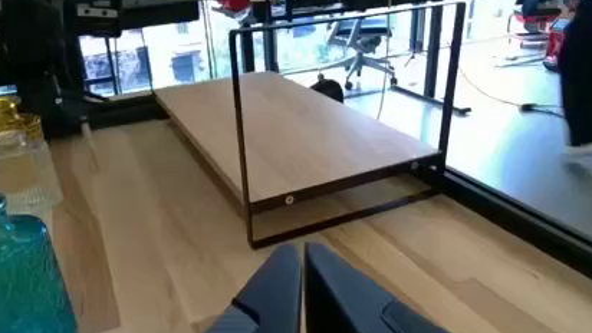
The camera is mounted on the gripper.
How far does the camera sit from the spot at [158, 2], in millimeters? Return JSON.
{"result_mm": 1080}
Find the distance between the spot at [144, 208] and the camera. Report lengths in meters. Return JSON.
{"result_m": 0.463}
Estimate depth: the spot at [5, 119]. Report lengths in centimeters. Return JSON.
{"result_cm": 46.2}
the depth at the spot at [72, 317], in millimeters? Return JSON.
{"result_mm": 302}
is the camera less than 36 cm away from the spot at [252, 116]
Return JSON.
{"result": false}
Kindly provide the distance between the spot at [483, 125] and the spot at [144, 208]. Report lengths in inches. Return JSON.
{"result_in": 115.4}
